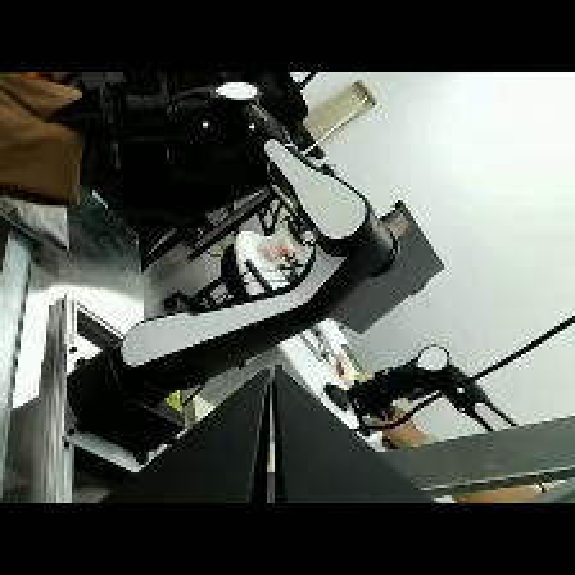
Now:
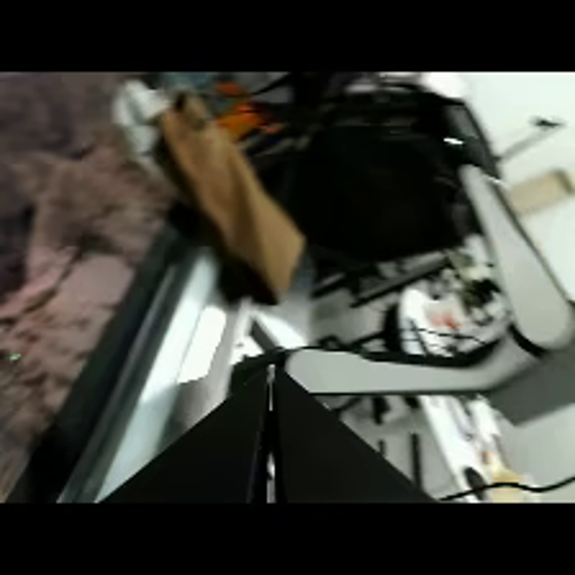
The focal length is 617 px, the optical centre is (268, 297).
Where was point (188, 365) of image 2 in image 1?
[19, 388]
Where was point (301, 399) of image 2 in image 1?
on the gripper
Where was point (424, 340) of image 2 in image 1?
[263, 278]
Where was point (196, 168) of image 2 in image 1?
out of view
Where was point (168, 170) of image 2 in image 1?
out of view
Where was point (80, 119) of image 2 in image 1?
out of view
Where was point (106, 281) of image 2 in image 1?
out of view
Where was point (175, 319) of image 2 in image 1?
out of view
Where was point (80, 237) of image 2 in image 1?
out of view
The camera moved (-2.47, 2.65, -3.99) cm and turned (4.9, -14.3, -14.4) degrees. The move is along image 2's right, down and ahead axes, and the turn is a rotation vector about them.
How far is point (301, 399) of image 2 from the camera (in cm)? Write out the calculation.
In image 1: it moves with the camera, so can't triangulate
Depth by eye ≈ 15.2 cm
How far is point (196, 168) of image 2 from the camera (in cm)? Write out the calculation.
In image 1: out of view, so can't triangulate
Depth by eye ≈ 91.0 cm
